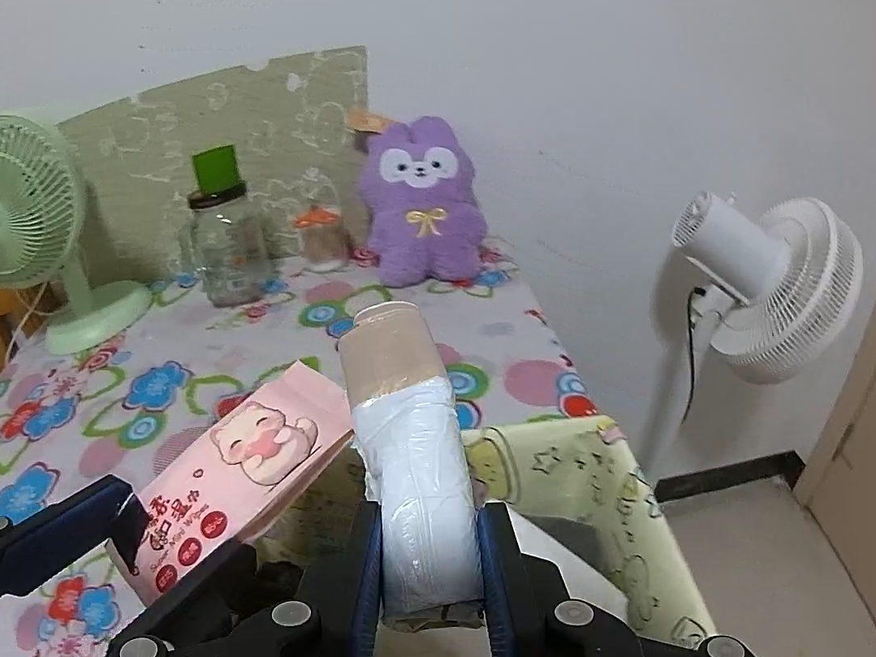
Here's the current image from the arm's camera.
Q: Which vertical edge of the picture, left or right, is furthest from the white fan?
A: Left
Q: For someone standing across from the camera and looking straight back at it, is the white fan to the left or right of the purple plush?
A: Left
